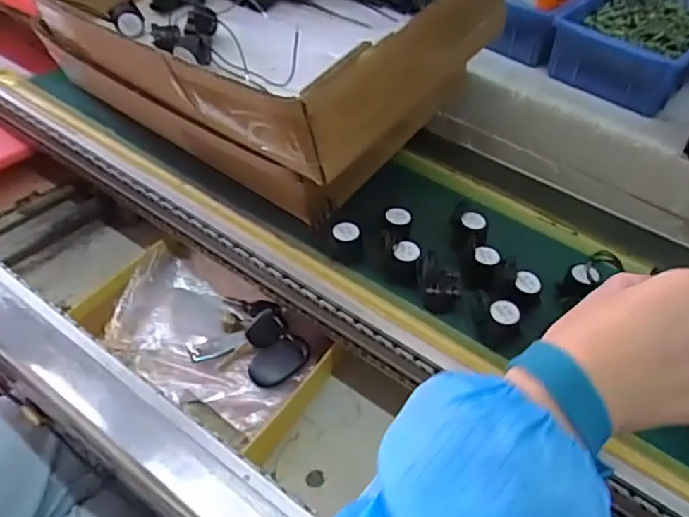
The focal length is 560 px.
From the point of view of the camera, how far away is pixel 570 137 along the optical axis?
0.559 meters

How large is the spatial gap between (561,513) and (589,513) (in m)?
0.015

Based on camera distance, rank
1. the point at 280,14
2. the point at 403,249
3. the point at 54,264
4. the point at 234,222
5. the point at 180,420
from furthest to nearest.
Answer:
the point at 54,264
the point at 280,14
the point at 234,222
the point at 403,249
the point at 180,420

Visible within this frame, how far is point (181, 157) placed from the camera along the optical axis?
561 millimetres

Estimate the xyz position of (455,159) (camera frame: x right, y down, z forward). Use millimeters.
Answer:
(118, -103, 591)

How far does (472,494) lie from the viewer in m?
0.196

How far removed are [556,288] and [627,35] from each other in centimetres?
31.7

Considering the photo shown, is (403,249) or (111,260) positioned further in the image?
(111,260)

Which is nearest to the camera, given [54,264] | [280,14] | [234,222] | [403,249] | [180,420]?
[180,420]

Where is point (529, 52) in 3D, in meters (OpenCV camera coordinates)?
(0.199, -0.220, 0.603)

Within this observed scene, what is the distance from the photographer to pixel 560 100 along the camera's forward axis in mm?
566

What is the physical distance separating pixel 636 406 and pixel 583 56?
430 millimetres

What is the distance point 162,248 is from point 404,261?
283mm

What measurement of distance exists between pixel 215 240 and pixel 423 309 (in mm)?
201

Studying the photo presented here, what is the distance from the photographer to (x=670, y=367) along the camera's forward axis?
0.227m

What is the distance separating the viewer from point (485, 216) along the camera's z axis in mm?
468

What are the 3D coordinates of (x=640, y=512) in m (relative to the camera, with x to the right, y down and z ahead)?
(0.191, 0.164, 0.336)

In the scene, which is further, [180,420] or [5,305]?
[5,305]

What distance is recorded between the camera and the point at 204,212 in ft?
1.713

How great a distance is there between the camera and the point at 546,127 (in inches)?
22.50

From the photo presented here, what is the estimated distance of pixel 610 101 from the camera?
1.856 feet

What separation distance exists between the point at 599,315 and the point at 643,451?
0.531 ft

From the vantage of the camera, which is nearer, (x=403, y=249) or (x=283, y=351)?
(x=403, y=249)
